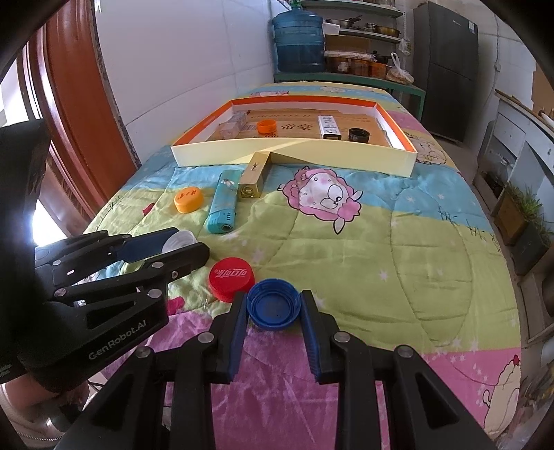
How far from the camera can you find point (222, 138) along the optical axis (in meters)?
0.288

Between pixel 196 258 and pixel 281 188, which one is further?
pixel 281 188

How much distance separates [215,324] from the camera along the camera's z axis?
8.8 centimetres

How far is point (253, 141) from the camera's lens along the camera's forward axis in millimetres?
213

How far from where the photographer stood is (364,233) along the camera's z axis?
0.518ft

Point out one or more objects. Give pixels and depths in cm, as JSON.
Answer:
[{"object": "quilt", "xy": [398, 242], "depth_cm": 14.9}, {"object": "red cap", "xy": [231, 279], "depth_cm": 13.1}, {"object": "blue cap", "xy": [273, 309], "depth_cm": 11.6}]

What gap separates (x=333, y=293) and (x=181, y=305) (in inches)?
4.06

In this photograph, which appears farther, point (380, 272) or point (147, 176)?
point (147, 176)

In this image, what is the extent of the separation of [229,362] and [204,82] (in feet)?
1.866

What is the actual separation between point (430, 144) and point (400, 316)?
32.0cm

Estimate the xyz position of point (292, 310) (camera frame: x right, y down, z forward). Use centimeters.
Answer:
(1.0, 3.8, 11.4)

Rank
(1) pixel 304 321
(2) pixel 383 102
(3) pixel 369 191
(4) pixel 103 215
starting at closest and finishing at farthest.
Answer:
1. (1) pixel 304 321
2. (3) pixel 369 191
3. (4) pixel 103 215
4. (2) pixel 383 102

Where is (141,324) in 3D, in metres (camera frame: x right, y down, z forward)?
(-0.059, 0.037, 0.075)

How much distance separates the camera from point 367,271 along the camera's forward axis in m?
0.137

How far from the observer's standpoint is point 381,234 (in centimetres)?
15.5

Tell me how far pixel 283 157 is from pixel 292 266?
13.5cm

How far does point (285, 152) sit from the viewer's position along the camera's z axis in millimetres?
216

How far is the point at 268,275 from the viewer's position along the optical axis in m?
0.143
